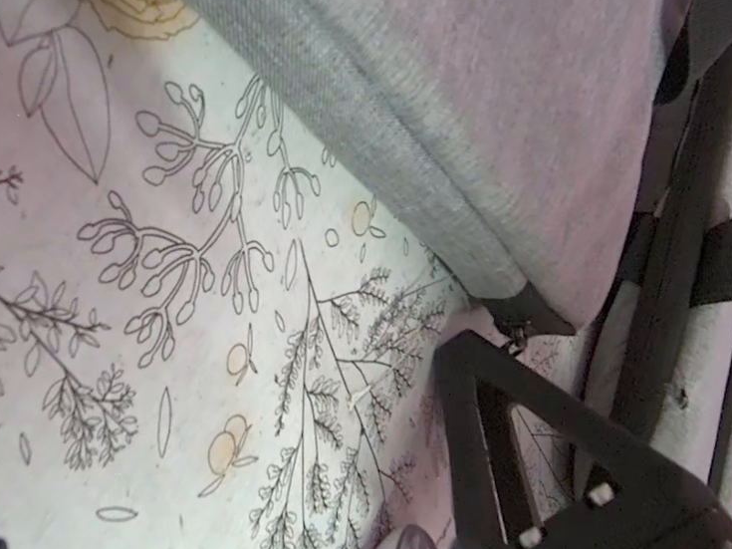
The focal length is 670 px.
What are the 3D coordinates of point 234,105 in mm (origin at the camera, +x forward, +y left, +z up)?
(136, 29, 34)

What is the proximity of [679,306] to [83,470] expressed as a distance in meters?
0.31

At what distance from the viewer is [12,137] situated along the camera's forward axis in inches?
3.81

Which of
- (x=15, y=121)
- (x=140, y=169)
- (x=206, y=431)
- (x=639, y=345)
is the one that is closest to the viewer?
(x=15, y=121)

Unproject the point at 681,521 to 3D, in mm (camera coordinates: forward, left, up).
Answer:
(176, -68, -50)

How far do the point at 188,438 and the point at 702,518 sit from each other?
0.383 feet

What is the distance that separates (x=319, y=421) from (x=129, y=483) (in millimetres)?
61

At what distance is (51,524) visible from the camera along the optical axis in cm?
11.9

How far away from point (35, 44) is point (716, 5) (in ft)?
1.07

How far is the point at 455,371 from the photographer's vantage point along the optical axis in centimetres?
22.2

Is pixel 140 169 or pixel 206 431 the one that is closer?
pixel 140 169

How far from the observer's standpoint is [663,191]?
392 millimetres

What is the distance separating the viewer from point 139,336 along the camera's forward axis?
12.7 cm

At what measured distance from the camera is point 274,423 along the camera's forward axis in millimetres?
169

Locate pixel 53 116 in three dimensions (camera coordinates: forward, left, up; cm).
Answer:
(10.2, 5.3, 2.5)

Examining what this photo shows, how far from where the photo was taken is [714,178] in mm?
371

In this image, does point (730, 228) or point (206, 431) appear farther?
point (730, 228)

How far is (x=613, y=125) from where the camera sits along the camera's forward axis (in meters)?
0.24

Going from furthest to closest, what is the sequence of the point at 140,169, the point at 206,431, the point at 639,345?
the point at 639,345 → the point at 206,431 → the point at 140,169

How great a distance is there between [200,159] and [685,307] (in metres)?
0.29

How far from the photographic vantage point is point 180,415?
0.463 ft

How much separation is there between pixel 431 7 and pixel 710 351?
296 mm
